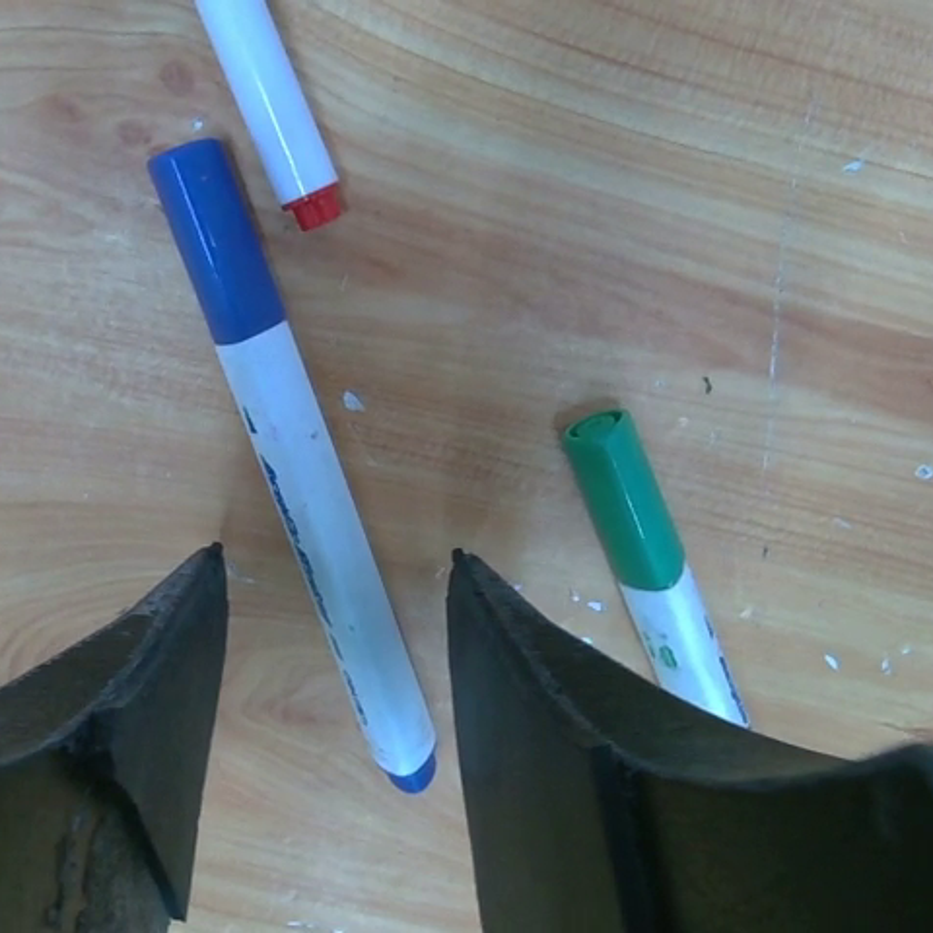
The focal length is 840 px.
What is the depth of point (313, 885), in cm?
18.2
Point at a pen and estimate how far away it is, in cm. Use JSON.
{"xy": [216, 238], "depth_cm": 12.9}
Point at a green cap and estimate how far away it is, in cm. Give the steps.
Location: (628, 514)
Endpoints: (590, 417), (659, 590)
Apparent size = sqrt((659 - 590)^2 + (590 - 417)^2) = 186 px
Physical size: about 3.3 cm
Distance from the camera = focal length * physical size / apparent size = 840 * 3.3 / 186 = 14.9 cm
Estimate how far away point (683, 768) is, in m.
0.062
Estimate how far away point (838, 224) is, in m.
0.136
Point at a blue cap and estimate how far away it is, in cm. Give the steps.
Location: (193, 175)
Endpoints: (182, 144), (252, 334)
Apparent size = sqrt((252 - 182)^2 + (334 - 144)^2) = 202 px
Physical size: about 3.0 cm
Distance from the camera = focal length * physical size / apparent size = 840 * 3.0 / 202 = 12.5 cm
